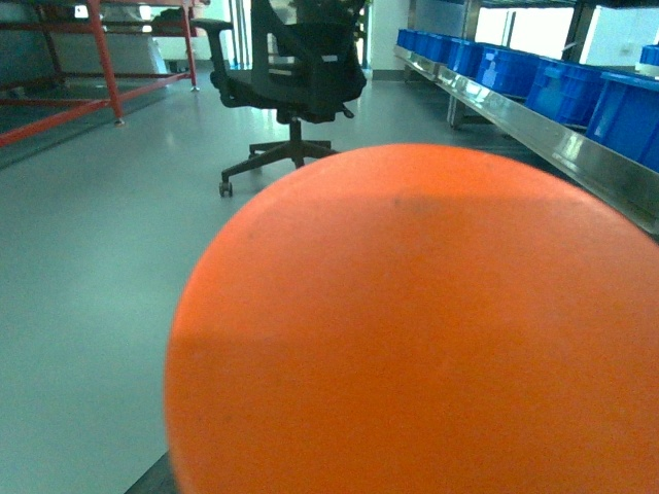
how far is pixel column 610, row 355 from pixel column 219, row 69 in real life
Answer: ~1.669 m.
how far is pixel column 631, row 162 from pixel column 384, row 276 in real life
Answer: ~1.039 m.
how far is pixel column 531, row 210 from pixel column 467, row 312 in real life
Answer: ~0.028 m.
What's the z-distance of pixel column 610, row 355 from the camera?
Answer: ~0.064 m.
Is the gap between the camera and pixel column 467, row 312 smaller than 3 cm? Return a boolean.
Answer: False
